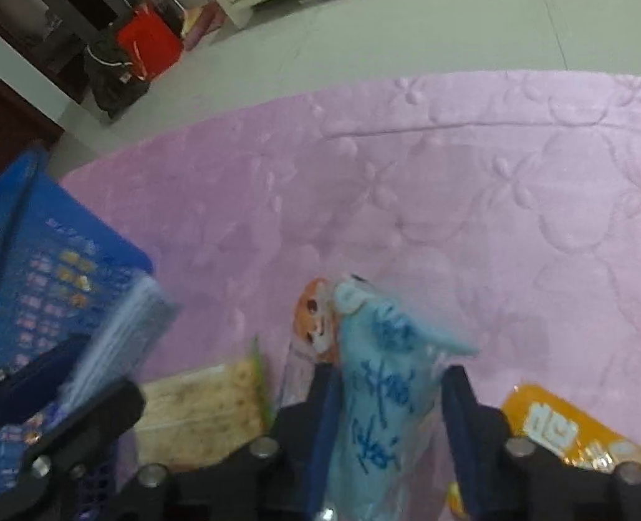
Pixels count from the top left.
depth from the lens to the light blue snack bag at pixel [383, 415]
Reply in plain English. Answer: Estimated at 4.1 inches.
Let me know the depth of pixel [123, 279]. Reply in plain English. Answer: Around 9.7 inches.
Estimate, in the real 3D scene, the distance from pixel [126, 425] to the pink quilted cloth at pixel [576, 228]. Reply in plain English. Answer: Roughly 8.0 inches in a straight line.
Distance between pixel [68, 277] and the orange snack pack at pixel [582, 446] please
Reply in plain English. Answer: roughly 11.0 inches
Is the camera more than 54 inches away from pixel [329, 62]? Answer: no
